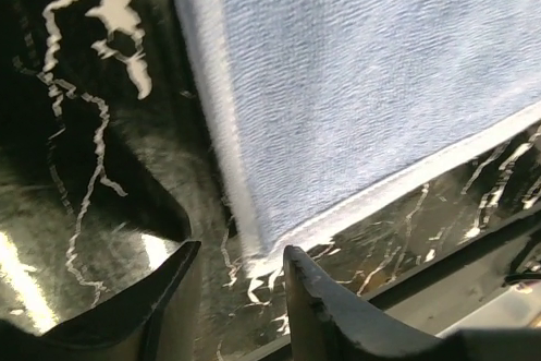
Right or left: which way to slide the gripper toward the light blue towel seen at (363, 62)?
right
How much approach distance remains between the fingertips and the light blue towel? Answer in centimeters.
4.2 cm
